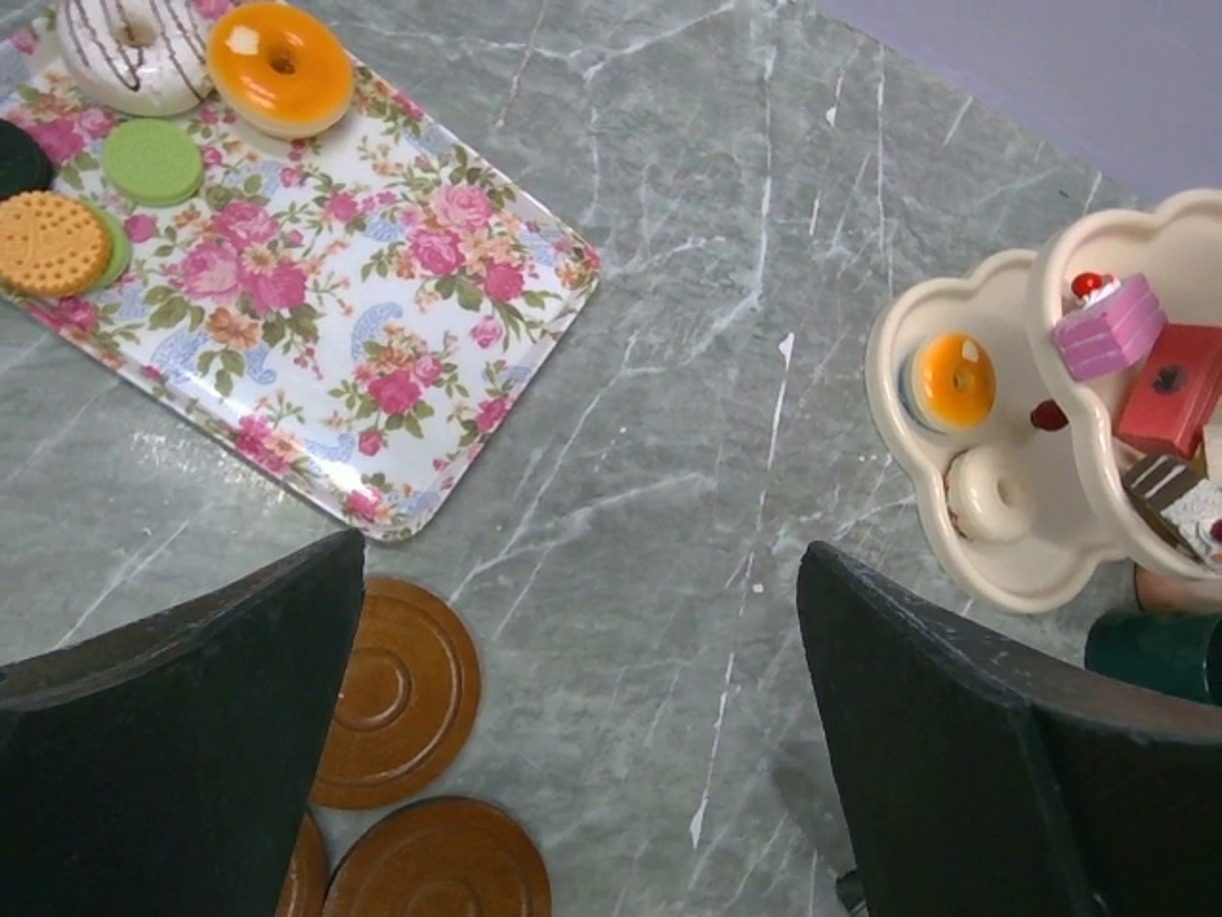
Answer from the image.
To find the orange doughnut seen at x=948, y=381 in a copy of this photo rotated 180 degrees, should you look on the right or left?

left

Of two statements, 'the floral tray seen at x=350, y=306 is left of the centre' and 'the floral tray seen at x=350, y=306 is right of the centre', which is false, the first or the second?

the second

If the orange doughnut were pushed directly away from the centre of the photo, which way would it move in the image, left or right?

right

